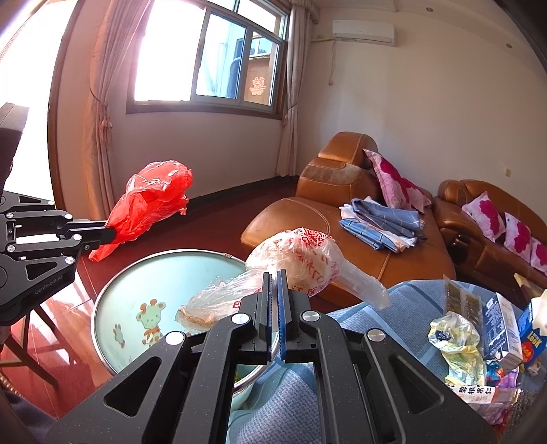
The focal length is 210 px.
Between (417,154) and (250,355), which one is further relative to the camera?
(417,154)

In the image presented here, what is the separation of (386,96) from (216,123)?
1906 millimetres

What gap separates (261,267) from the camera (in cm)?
13.8

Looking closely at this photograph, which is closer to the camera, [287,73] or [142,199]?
[142,199]

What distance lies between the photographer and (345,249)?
77.9 cm

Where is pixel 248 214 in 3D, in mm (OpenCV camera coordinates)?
(-193, -81, 1850)

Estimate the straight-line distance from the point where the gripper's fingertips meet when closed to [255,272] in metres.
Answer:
0.017

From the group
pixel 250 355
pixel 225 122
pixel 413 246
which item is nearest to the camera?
pixel 250 355

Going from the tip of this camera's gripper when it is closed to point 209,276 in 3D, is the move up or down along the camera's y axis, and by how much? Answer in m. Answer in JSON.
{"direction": "down", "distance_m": 0.042}

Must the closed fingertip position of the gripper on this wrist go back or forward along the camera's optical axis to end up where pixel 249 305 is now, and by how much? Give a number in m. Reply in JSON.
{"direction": "back", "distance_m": 0.038}

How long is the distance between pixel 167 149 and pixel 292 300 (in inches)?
62.09

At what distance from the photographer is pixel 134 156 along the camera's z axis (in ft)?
3.740

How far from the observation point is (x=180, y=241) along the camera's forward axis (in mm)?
1350

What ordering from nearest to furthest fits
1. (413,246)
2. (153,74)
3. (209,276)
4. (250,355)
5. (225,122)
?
(250,355), (209,276), (413,246), (153,74), (225,122)

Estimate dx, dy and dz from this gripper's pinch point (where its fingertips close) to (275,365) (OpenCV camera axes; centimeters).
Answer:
(0.3, 9.2, 3.2)

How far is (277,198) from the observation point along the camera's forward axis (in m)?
2.262

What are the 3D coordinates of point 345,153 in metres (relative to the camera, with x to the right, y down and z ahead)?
(0.487, -0.459, 1.265)

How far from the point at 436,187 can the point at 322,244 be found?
2549mm

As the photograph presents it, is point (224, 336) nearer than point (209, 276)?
Yes

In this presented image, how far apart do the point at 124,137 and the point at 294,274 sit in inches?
56.02

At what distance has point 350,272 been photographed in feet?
0.459

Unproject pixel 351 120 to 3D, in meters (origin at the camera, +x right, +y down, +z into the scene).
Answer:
(0.972, -1.243, 2.177)

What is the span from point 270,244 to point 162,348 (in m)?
0.096

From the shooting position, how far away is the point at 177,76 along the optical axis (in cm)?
117.3

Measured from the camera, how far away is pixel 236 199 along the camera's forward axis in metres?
2.110

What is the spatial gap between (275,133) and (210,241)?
1569 millimetres

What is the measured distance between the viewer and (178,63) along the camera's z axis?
1.120 metres
